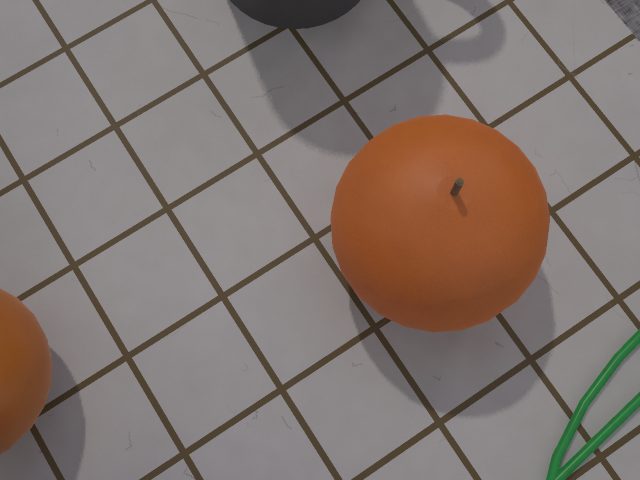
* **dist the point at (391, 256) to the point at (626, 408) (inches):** 4.6
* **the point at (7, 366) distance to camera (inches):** 9.7
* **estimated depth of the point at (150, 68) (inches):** 12.8
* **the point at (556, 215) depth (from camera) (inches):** 12.2
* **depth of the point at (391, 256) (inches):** 9.5
